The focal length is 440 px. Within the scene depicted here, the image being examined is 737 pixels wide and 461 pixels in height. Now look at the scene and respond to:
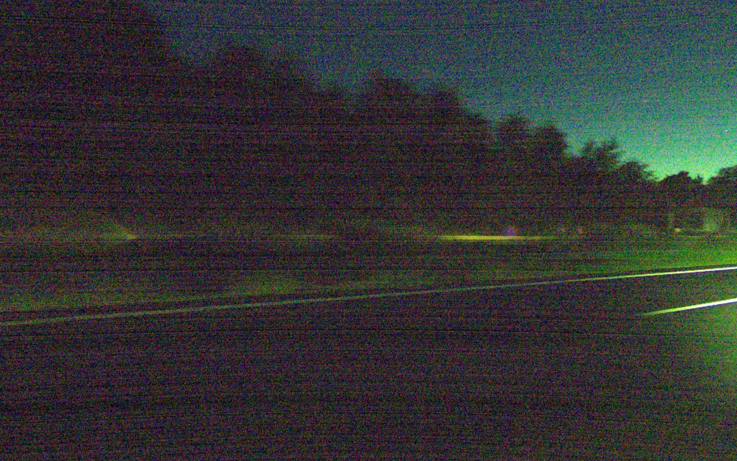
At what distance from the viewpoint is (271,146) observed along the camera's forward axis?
1463 inches

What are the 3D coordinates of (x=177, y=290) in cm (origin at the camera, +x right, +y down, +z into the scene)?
(-396, 120, 893)

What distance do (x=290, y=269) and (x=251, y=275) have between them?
0.90m

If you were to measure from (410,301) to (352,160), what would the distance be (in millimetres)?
34849

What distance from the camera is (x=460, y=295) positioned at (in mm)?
9876

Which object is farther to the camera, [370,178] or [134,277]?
[370,178]

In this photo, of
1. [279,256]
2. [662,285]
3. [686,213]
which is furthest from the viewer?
[686,213]

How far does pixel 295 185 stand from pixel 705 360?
32.2 metres

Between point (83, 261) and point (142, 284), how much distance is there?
145 cm

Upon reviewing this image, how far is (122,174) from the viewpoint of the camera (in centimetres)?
2923

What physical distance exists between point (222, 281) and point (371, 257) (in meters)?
4.29

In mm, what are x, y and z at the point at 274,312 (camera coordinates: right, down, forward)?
(-1624, 1353, 7510)

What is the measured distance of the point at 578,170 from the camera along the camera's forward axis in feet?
192

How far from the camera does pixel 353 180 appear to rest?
129ft

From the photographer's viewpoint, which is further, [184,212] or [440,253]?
[184,212]

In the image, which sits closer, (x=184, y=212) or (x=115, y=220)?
(x=115, y=220)

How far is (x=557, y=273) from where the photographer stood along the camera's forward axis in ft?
51.1

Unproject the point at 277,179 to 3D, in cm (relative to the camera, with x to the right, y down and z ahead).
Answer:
(-728, -387, 3482)

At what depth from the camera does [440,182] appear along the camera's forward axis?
44.2 meters

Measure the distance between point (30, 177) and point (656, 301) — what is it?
109 feet

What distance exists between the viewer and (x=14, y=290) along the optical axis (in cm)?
740

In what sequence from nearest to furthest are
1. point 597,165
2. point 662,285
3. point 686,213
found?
1. point 662,285
2. point 597,165
3. point 686,213

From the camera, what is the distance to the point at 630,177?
2756 inches
